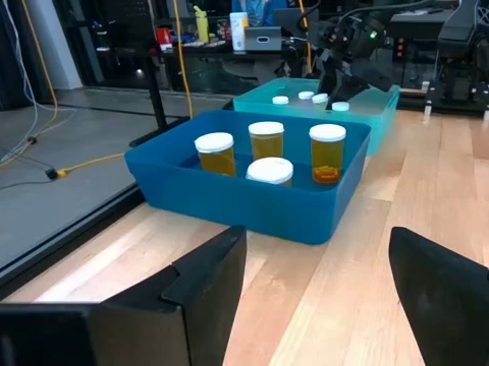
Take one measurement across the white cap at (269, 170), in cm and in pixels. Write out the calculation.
Actual span ≈ 4.4 cm
Edges: (248, 170), (292, 170)
Span in pixels = 292 - 248 = 44 px
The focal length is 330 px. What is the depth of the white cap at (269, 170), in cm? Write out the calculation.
Depth = focal length * actual span / span in pixels = 330 * 4.4 / 44 = 33.0 cm
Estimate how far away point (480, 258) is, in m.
0.305
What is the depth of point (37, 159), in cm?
243.3
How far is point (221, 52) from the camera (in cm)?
188.6
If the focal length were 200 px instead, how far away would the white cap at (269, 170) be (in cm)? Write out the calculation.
Depth = focal length * actual span / span in pixels = 200 * 4.4 / 44 = 20.0 cm
